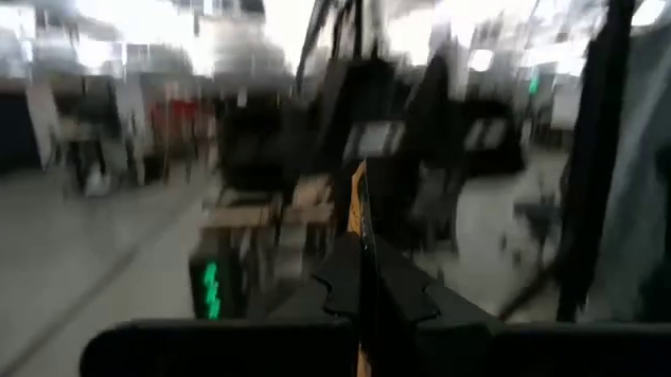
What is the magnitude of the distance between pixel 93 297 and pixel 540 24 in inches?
199.94

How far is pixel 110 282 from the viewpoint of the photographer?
289.4 cm

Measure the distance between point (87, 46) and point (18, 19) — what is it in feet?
2.325

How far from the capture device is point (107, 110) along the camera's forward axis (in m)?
4.691

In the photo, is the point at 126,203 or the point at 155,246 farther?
the point at 126,203

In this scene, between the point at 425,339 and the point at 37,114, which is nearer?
the point at 425,339

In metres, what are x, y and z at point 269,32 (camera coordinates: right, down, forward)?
(-0.855, -2.031, 4.469)

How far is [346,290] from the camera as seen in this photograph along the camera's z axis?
68 mm

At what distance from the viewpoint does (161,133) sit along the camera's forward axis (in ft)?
15.956

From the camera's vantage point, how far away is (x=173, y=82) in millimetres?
4697

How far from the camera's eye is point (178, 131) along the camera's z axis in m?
4.897

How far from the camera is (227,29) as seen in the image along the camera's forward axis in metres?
4.473

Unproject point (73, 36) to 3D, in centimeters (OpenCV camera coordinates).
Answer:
(-330.3, -191.8, 431.3)

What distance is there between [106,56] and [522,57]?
518.2 centimetres

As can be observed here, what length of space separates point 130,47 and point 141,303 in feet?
11.690

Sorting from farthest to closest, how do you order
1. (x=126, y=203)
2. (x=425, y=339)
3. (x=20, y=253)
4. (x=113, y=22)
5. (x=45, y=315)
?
(x=126, y=203), (x=113, y=22), (x=20, y=253), (x=45, y=315), (x=425, y=339)

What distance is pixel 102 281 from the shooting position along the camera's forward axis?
2.912 m

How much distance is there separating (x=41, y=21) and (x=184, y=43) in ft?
5.331

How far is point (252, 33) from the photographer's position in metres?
4.477

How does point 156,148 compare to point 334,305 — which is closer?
point 334,305

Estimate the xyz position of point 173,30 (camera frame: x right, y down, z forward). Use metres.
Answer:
(-2.117, -2.067, 4.472)

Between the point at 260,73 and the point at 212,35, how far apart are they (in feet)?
2.523

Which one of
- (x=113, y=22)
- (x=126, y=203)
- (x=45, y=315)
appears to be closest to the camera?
(x=45, y=315)
